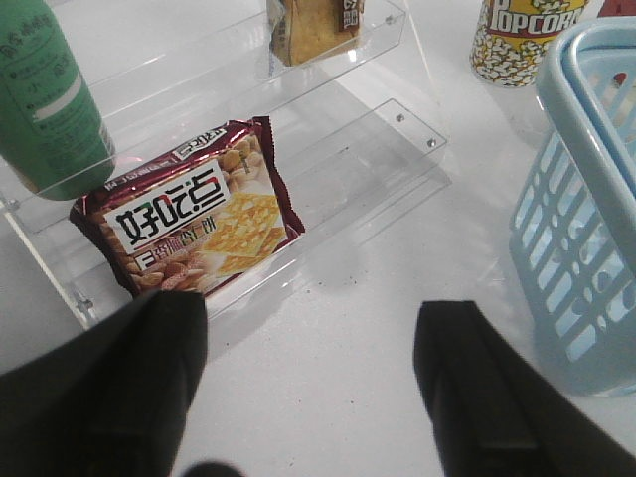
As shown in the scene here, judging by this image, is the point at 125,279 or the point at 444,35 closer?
the point at 125,279

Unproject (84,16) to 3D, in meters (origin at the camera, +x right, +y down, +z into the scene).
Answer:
(-0.303, -0.259, 0.637)

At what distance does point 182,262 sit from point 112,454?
0.287m

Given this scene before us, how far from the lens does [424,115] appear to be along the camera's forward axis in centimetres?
53.7

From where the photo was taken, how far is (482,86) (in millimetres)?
564

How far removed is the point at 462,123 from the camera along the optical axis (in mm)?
530

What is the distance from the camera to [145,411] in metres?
0.078

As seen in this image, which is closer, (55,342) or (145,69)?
(55,342)

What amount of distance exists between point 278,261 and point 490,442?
359 millimetres

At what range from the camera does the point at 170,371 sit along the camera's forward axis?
88mm

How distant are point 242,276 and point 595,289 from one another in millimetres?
260

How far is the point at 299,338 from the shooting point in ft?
1.270

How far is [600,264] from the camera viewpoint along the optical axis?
29.1cm

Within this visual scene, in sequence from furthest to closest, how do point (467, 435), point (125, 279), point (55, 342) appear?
point (55, 342) → point (125, 279) → point (467, 435)

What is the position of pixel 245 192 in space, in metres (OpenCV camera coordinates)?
(-0.054, -0.018, 0.360)

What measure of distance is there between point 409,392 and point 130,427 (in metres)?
0.321

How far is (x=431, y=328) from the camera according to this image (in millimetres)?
102

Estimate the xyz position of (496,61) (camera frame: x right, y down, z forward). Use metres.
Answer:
(0.196, -0.172, 0.543)

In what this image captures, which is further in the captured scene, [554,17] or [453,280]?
[554,17]

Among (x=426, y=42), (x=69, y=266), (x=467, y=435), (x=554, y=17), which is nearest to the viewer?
(x=467, y=435)

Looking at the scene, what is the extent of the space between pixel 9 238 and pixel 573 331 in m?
0.466

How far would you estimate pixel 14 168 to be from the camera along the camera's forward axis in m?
0.312

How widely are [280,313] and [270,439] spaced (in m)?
0.094
